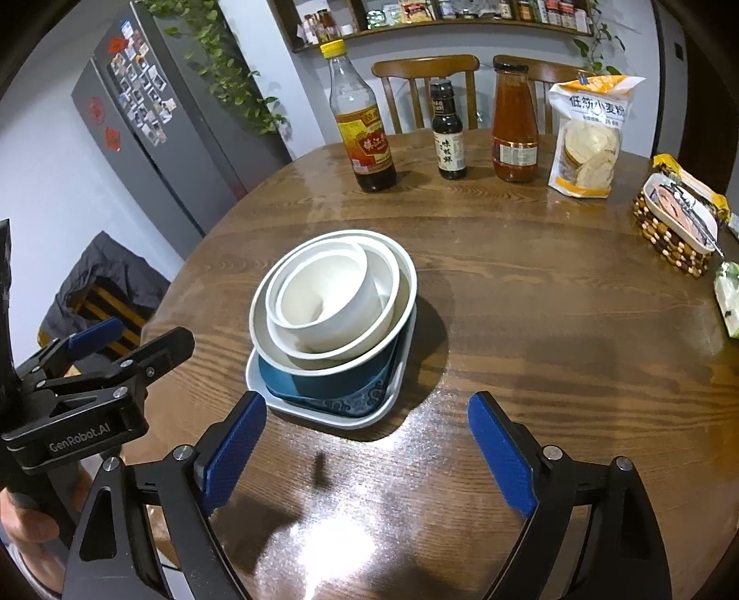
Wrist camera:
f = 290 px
Operator: Find which of the spot at column 165, row 440 and the spot at column 148, row 479 lies farther from the camera.
Robot: the spot at column 165, row 440
Operator: Tell me the distance between the camera and the spot at column 255, row 87. Measure in cm.
Robot: 96.2 cm
Operator: I need to know: is the spot at column 211, row 190 over 60 cm from the camera? (Y/N)
Robot: Y
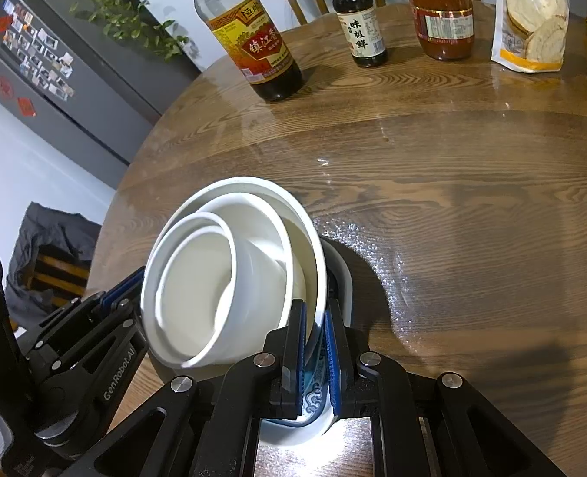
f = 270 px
Operator: Find which of the spot at column 378, row 88 and the spot at column 392, row 175 lies farther from the camera.
Robot: the spot at column 378, row 88
Operator: Tell me the distance between the camera and the spot at column 338, row 173. Measure in cm.
Robot: 22.4 cm
Operator: I need to know: is the spot at column 499, row 208 over 40 cm from the camera? (Y/N)
Robot: N
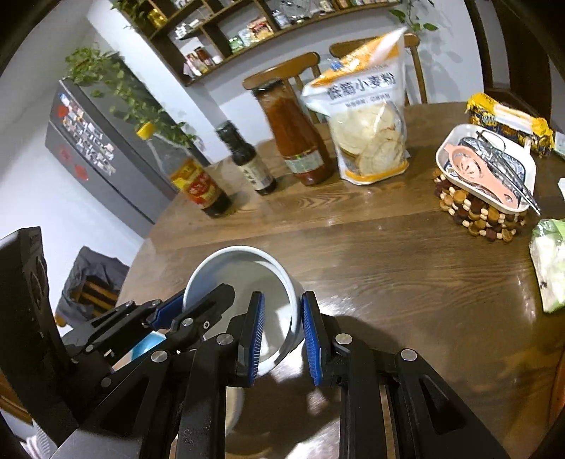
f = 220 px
Operator: Find which of the spot at column 280, row 141 and the spot at column 391, row 304 lies farther from the camera.
Robot: the spot at column 280, row 141
Operator: Tell me the distance between the camera and the spot at column 376, row 257. Measure in cm.
Robot: 24.1 cm
Operator: I need to know: is the spot at column 316, row 357 over 12 cm from the camera? (Y/N)
Robot: N
